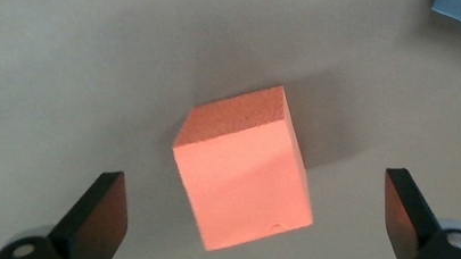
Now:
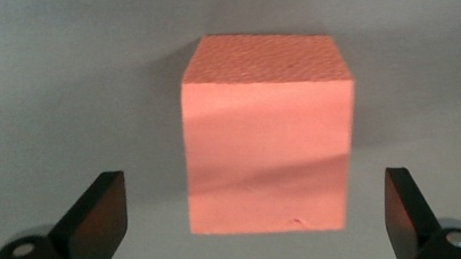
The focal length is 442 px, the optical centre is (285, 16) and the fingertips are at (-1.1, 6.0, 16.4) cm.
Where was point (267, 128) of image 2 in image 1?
[237, 165]
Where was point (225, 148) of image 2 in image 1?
[213, 185]
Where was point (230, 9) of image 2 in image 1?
[206, 85]
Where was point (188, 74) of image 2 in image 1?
[177, 140]
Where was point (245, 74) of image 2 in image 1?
[215, 131]
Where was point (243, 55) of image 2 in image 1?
[216, 116]
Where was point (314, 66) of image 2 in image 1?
[263, 114]
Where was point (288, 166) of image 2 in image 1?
[259, 188]
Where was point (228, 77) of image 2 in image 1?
[203, 136]
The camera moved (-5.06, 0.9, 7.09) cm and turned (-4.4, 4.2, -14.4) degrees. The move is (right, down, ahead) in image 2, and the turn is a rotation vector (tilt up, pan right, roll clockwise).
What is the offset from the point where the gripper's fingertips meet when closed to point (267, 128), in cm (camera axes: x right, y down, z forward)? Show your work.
In image 1: (237, 165)
Lens distortion: small
Corrected for the turn = (237, 165) rotated by (4.4, -4.2, 14.4) degrees = (174, 110)
Disparity in x = 174 - 267 = -93 px
Pixels from centre = 174 - 285 = -111 px
Depth = (focal length · move right - pixels from centre · move ahead) / disparity = (442 · (-5.06) - (-111) · 7.09) / (-93) = (-2236.52 - (-786.99)) / (-93) = -1449.53 / (-93) = 15.6 cm
Right of the camera = (x - centre x) · depth / focal length = (267 - 285) · 15.6 / 442 = -0.6 cm
Down from the camera = (y - centre y) · depth / focal length = (128 - 16) · 15.6 / 442 = 4.0 cm
From the fingertips = (right, down, depth) - fingertips = (-0.6, 4.0, 15.6) - (-1.1, 6.0, 16.4) = (0.5, -2.0, -0.8) cm
Would the fingertips close on that exact spot? no
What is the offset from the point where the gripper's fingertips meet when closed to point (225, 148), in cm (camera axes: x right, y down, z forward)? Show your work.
In image 1: (213, 185)
Lens distortion: small
Corrected for the turn = (213, 185) rotated by (4.4, -4.2, 14.4) degrees = (146, 123)
Disparity in x = 146 - 225 = -79 px
Pixels from centre = 146 - 285 = -139 px
Depth = (focal length · move right - pixels from centre · move ahead) / disparity = (442 · (-5.06) - (-139) · 7.09) / (-79) = (-2236.52 - (-985.51)) / (-79) = -1251.01 / (-79) = 15.8 cm
Right of the camera = (x - centre x) · depth / focal length = (225 - 285) · 15.8 / 442 = -2.1 cm
Down from the camera = (y - centre y) · depth / focal length = (148 - 16) · 15.8 / 442 = 4.7 cm
From the fingertips = (right, down, depth) - fingertips = (-2.1, 4.7, 15.8) - (-1.1, 6.0, 16.4) = (-1.0, -1.3, -0.6) cm
Would the fingertips close on that exact spot? maybe
